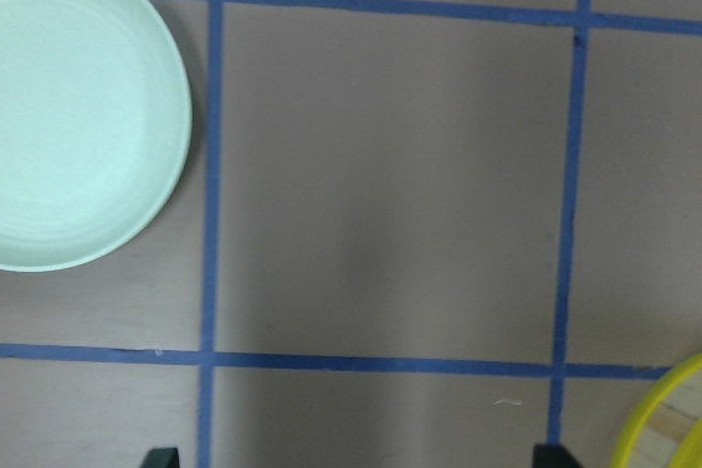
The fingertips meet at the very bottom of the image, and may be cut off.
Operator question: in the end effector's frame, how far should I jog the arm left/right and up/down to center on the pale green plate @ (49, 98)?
Left: 17.9 centimetres, then up: 13.4 centimetres
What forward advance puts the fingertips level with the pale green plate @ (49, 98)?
22.4 centimetres
